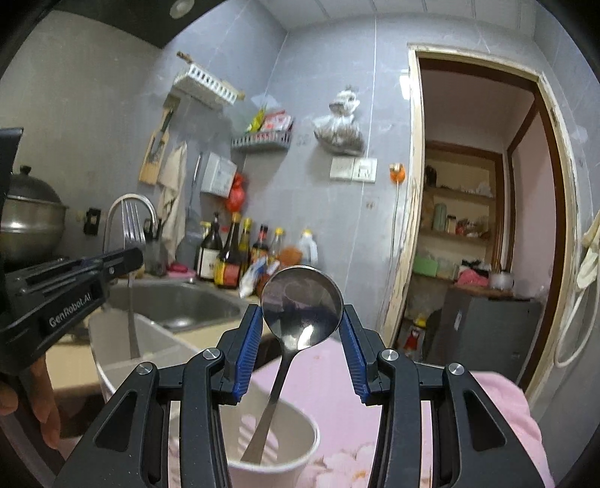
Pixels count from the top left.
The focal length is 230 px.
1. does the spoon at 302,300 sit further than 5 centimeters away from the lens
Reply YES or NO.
YES.
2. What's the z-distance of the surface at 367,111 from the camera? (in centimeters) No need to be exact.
76 centimeters.
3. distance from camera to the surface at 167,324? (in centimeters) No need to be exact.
65 centimeters.
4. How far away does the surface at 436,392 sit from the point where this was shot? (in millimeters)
62 millimeters.
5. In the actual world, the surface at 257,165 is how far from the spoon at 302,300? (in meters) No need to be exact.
0.99 meters.
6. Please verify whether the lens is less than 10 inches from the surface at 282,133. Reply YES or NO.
NO.
